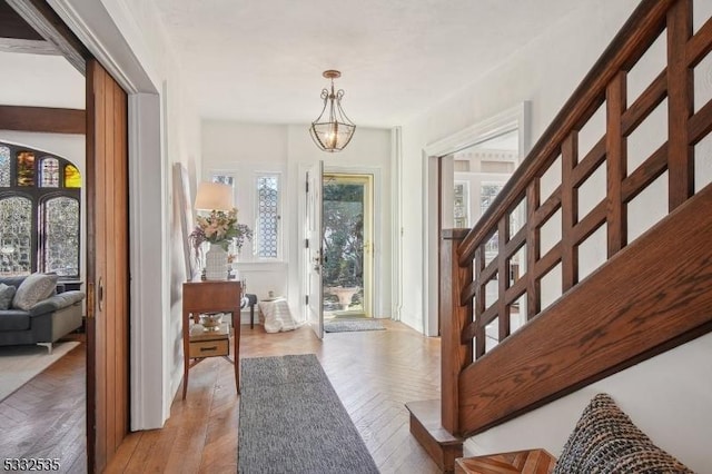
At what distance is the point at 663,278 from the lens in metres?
1.22

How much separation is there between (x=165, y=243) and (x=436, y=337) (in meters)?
3.34

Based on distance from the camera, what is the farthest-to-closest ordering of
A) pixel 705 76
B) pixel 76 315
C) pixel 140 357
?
pixel 76 315
pixel 140 357
pixel 705 76

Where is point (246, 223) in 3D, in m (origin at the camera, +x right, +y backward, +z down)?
(-1.46, -5.81, -0.19)

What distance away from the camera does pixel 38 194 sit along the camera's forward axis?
563 centimetres

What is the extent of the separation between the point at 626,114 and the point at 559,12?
1.91 m

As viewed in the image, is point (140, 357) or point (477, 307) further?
point (140, 357)

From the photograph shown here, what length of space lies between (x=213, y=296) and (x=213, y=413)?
0.82 metres

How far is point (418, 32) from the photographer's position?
3.12 m

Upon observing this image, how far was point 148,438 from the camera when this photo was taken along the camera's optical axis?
2.60m

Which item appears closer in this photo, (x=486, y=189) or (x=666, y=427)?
(x=666, y=427)

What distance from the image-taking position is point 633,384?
134 centimetres

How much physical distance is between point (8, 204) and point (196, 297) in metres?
4.18

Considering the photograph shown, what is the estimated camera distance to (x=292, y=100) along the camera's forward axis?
4762mm

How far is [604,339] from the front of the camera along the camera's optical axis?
1.41 metres

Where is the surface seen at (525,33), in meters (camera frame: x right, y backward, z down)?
(1.23, -3.16, -1.47)

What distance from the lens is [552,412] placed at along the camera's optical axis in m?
1.68

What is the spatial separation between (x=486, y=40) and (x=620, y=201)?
2.31 m

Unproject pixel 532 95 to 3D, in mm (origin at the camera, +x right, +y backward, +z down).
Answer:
(1353, -3340, -1088)

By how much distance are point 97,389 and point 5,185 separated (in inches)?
192

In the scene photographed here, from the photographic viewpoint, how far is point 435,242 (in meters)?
5.16

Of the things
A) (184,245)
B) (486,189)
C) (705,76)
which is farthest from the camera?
(486,189)

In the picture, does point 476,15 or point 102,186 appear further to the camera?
point 476,15
